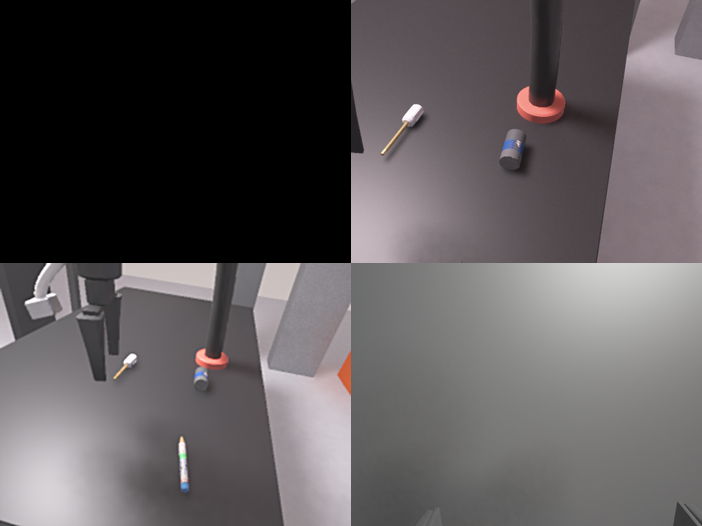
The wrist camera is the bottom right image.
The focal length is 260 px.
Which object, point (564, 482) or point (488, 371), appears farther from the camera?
point (564, 482)

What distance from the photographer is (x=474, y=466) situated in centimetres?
22.4

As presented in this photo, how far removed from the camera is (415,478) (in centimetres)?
22.8

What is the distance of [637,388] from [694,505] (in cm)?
12.9

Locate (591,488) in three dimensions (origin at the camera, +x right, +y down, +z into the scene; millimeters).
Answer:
(57, 84, 230)

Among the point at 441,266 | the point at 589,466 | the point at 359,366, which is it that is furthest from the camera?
the point at 589,466

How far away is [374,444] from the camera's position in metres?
0.218

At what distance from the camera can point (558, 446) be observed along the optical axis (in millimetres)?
217

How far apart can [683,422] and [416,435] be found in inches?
8.56

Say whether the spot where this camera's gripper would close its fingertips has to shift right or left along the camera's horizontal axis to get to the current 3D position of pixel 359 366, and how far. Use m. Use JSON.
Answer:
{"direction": "left", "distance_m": 0.138}

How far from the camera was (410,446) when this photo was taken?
218 millimetres

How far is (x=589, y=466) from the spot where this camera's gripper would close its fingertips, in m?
0.135

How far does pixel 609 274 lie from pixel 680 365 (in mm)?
86

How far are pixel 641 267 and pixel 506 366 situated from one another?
11.4cm

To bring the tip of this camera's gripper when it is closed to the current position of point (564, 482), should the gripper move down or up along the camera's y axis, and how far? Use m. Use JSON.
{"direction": "down", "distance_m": 0.029}

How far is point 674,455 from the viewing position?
21.9cm

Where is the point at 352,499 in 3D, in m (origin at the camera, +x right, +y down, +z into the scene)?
(-0.157, 0.095, 0.236)

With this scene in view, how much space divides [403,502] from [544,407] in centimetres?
15.7

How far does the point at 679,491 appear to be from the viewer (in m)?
0.231

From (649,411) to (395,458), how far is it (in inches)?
8.41

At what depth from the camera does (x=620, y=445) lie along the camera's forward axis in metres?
0.217

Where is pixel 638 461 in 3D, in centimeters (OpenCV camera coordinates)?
(9.5, 5.8, 22.2)

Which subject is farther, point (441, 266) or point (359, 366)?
point (359, 366)

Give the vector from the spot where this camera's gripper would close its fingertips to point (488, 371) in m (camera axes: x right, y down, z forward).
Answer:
(-0.040, -0.065, 0.102)

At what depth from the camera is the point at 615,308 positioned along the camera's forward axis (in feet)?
0.599

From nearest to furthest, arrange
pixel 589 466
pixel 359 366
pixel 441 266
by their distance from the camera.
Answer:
pixel 441 266, pixel 359 366, pixel 589 466

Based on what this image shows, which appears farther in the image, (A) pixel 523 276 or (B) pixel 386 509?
(B) pixel 386 509
